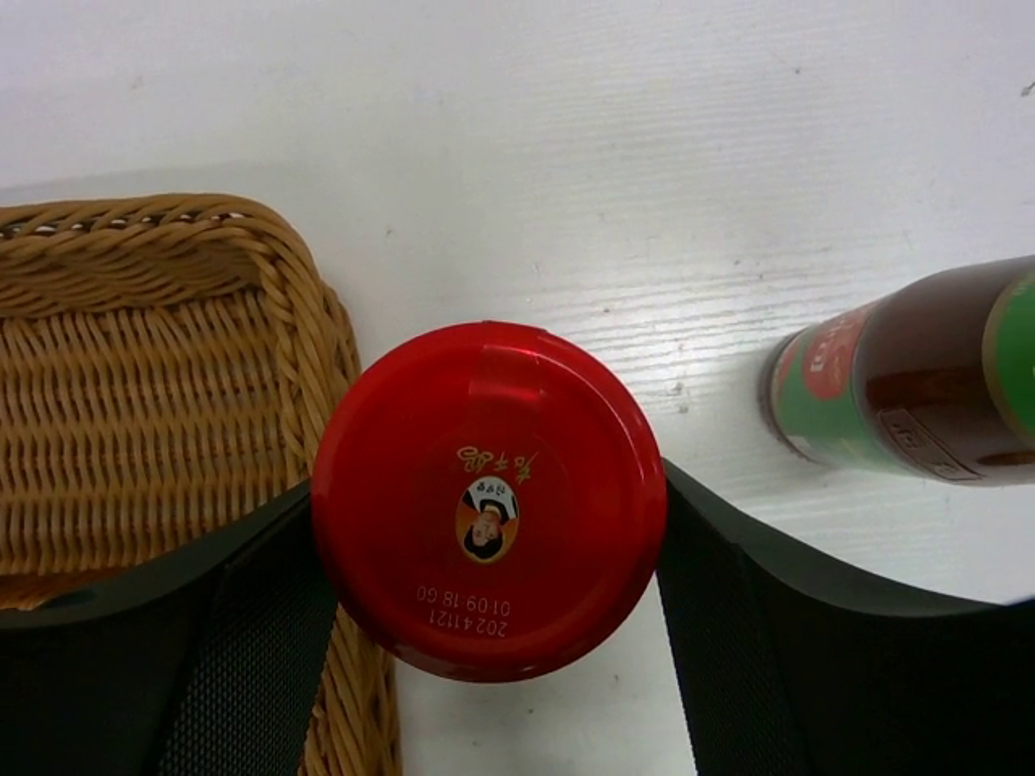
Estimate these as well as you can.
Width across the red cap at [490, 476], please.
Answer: ~2.5 in
